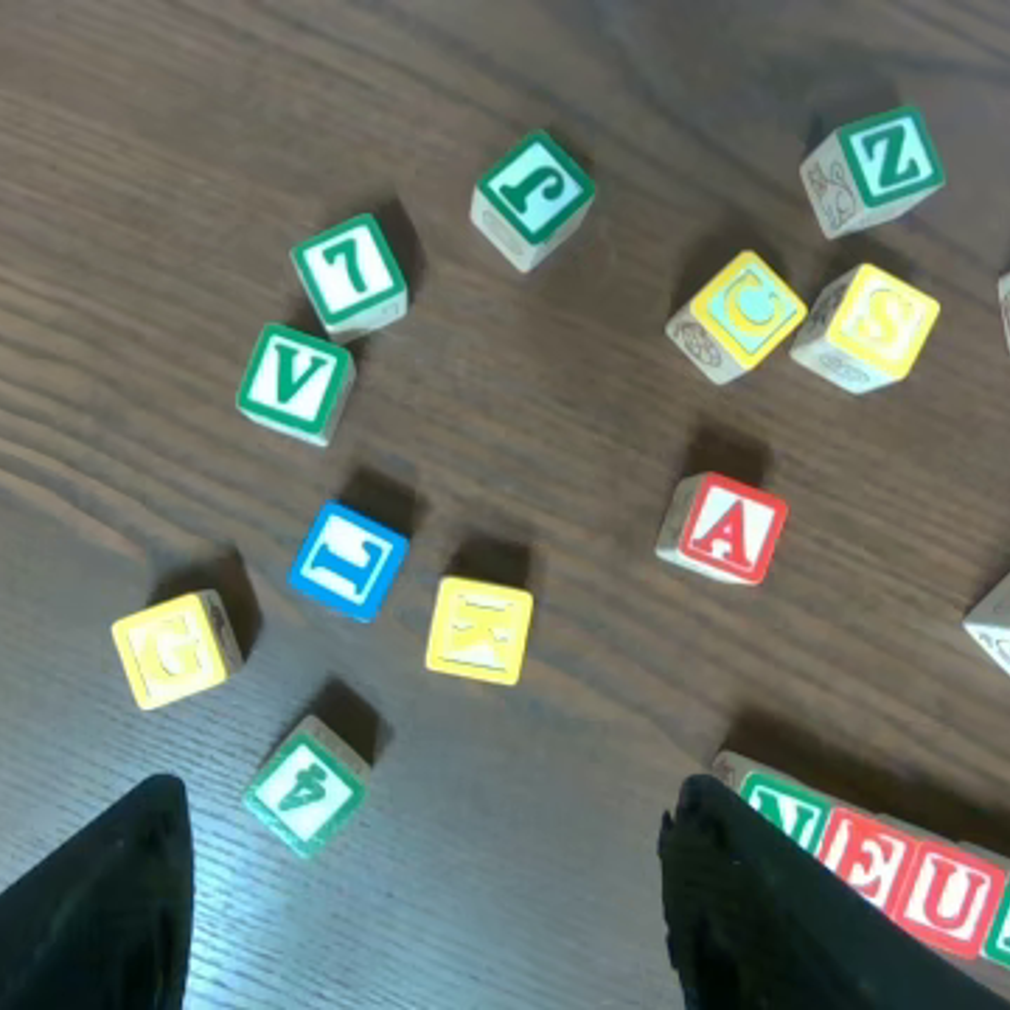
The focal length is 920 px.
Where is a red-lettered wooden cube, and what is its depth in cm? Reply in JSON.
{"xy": [725, 520], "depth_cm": 29.5}
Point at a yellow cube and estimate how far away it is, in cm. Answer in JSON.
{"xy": [475, 635], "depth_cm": 29.3}
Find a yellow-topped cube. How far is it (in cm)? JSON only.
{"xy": [742, 312], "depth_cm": 29.8}
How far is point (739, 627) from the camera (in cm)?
32.3
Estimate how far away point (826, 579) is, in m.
0.324
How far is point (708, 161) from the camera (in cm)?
33.3
